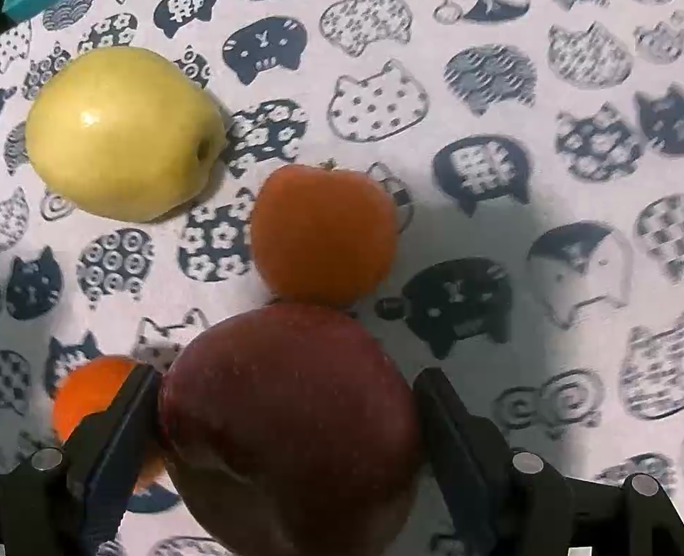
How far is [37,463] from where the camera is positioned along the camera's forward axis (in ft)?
0.208

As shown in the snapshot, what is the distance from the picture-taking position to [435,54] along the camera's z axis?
0.170m

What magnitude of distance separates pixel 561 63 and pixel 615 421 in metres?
0.145

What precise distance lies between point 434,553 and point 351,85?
0.180m

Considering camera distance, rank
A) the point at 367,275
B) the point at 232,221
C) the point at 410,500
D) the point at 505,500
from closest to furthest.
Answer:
the point at 505,500, the point at 410,500, the point at 367,275, the point at 232,221

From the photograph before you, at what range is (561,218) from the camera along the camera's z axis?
14.8 cm

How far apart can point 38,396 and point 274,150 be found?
0.506ft

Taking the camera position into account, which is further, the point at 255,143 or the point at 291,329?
the point at 255,143

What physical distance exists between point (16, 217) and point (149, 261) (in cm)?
9.5

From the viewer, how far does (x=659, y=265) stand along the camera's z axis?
5.23 inches

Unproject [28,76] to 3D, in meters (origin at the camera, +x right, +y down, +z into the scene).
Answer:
(-0.190, -0.125, 0.199)

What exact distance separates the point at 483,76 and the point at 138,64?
5.37 inches

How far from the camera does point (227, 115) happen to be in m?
0.181

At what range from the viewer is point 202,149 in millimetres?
152

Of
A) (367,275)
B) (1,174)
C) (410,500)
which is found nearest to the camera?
(410,500)

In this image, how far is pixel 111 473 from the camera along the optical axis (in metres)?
0.072

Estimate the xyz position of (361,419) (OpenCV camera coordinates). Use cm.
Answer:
(0.4, 2.9, 8.6)

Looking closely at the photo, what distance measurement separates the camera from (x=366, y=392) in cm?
8.9

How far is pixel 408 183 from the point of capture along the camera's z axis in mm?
161

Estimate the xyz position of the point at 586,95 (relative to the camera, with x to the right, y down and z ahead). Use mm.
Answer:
(107, -75, 154)

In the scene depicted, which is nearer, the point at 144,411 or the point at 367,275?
the point at 144,411

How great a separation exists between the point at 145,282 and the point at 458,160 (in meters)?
0.134

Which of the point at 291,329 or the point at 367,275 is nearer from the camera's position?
the point at 291,329
